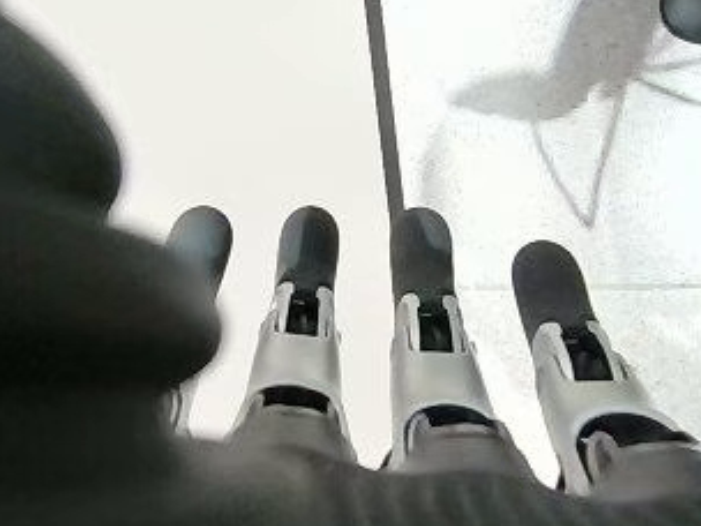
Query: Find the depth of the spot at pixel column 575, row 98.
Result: I'd say 58.9 cm.
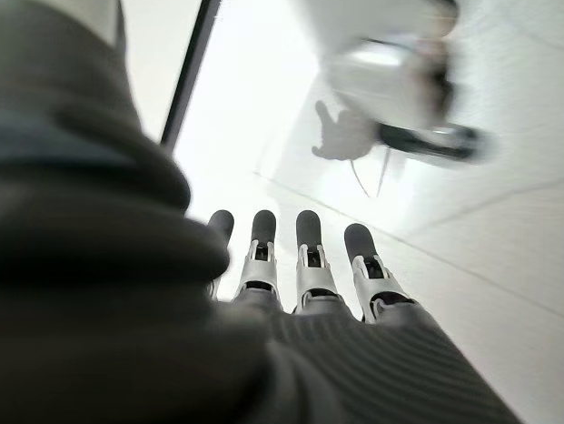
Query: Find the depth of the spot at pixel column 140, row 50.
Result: I'd say 44.0 cm.
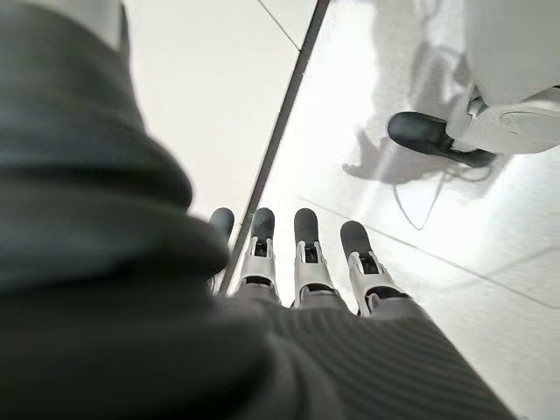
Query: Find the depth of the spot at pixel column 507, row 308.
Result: I'd say 45.7 cm.
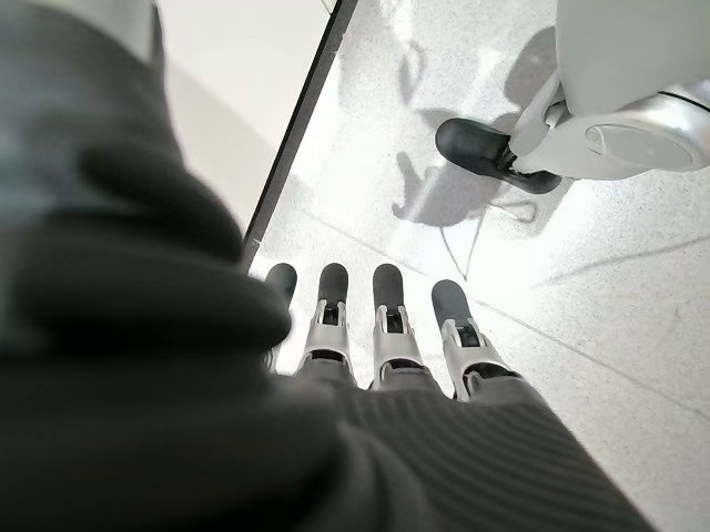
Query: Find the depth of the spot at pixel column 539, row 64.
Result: I'd say 49.6 cm.
